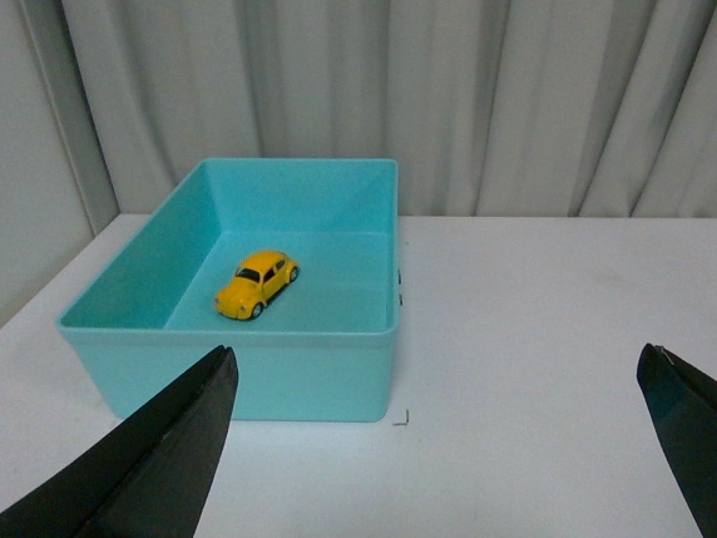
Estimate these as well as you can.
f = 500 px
- the toy at pixel (267, 271) side relative to gripper (left/right): left
- forward gap from the jaw tips along the gripper's axis to the toy at pixel (267, 271): 340 mm
